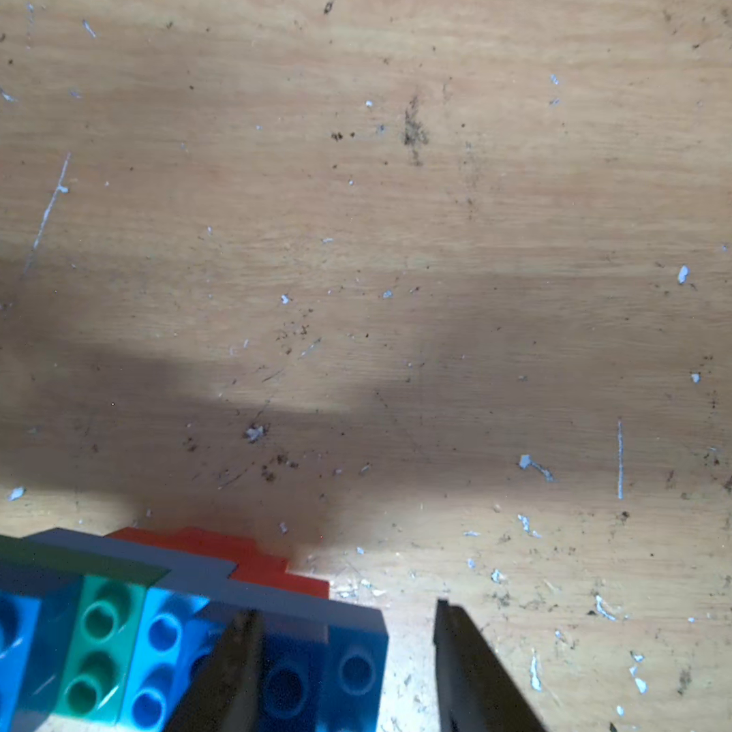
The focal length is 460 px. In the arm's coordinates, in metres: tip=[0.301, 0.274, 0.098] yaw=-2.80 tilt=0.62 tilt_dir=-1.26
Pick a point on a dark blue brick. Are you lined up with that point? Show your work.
Dark blue brick: pixel (291, 683)
Spot straight below the gripper: (332, 546)
Error right in the image ~ -0.009 m
Error up in the image ~ -0.008 m
Image right, in the arm's axes = (cos(yaw), sin(yaw)) = (cos(-2.80), sin(-2.80)) = (-0.942, -0.335)
Image up, in the arm's axes = (-sin(yaw), cos(yaw)) = (0.335, -0.942)
Move = error right * image right + error up * image up = -0.009 * (-0.942, -0.335) + (-0.008) * (0.335, -0.942) = (0.006, 0.011) m
Target = tip + move = (0.301, 0.274) + (0.006, 0.011) = (0.307, 0.285) m
Distance to move = sqrt(0.006**2 + 0.011**2) = 0.013 m
Lined up (within 0.02 m)? 0.013 < 0.02, so yes
